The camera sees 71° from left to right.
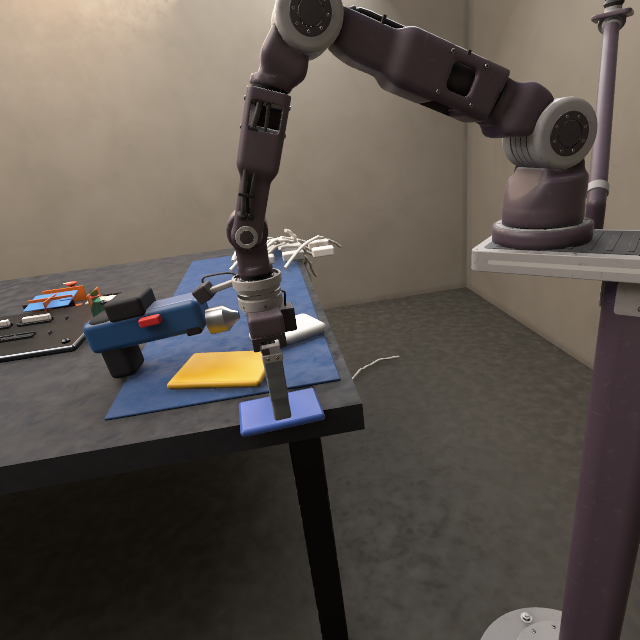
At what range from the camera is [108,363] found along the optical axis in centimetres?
86.7

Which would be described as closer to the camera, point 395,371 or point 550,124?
point 550,124

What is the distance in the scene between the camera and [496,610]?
1128 millimetres

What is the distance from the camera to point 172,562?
137.5 cm

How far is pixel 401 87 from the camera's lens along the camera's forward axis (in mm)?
508

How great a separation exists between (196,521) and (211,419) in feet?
3.223

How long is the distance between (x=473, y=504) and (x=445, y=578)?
29.4 cm

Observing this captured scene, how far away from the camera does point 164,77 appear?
262.3 cm

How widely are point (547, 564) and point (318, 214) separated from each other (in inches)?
92.98

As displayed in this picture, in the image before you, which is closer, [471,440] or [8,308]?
[8,308]

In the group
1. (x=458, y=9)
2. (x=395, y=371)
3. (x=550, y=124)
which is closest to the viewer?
(x=550, y=124)

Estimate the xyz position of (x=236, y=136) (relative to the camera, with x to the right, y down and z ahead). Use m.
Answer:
(-0.522, -1.148, 2.788)

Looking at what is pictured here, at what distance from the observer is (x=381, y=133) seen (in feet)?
9.502

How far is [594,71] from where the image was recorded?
181.2cm

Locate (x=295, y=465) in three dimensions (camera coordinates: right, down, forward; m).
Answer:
(-0.046, 0.271, 0.829)

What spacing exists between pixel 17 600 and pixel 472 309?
8.745 ft

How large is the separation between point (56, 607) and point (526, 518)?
1.412 meters

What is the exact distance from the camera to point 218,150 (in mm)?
2802

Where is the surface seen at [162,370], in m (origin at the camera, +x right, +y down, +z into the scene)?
(-0.318, 0.102, 0.900)

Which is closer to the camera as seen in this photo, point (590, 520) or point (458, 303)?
point (590, 520)

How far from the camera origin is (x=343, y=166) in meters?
2.938

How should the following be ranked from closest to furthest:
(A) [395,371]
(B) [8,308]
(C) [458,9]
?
(B) [8,308] < (A) [395,371] < (C) [458,9]

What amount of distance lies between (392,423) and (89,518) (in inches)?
47.36
